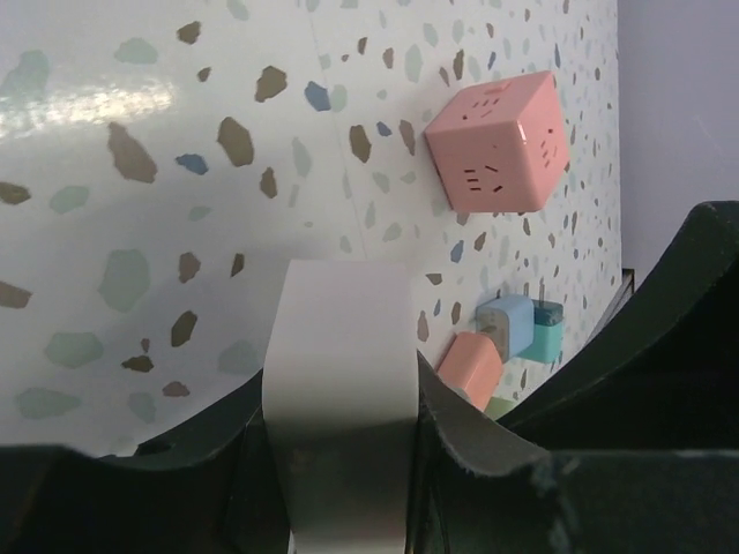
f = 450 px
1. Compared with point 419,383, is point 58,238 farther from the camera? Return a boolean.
True
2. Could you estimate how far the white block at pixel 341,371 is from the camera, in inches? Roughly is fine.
Around 3 inches
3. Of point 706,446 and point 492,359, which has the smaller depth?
Point 706,446
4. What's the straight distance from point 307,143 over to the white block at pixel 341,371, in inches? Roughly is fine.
Around 6 inches
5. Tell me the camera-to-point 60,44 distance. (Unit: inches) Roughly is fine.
Around 5 inches
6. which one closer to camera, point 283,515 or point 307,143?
Point 283,515
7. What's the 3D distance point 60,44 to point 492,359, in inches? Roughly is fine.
Around 11 inches
